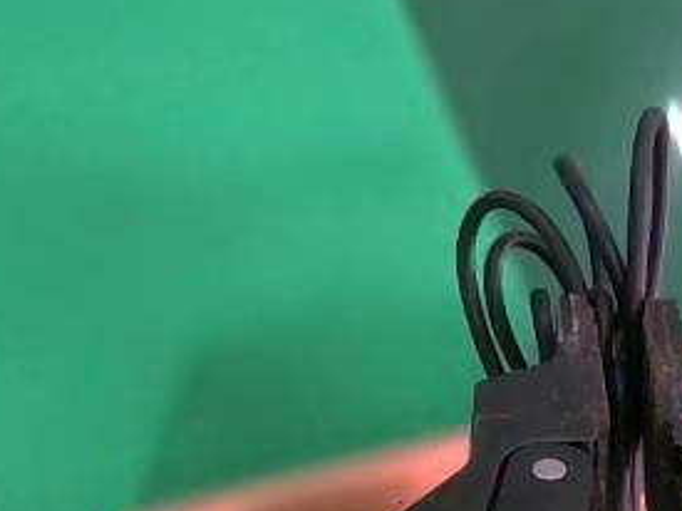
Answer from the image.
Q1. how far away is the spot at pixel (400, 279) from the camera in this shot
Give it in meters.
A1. 0.486 meters.

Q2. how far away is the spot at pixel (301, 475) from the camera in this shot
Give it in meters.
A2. 0.418 meters.

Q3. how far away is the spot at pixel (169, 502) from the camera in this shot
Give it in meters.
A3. 0.398 meters.

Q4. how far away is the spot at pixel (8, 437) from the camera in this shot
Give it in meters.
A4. 0.397 meters.

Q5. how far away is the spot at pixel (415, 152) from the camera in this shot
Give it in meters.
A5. 0.537 meters.

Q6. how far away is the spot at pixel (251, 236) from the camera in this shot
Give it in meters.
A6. 0.478 meters.

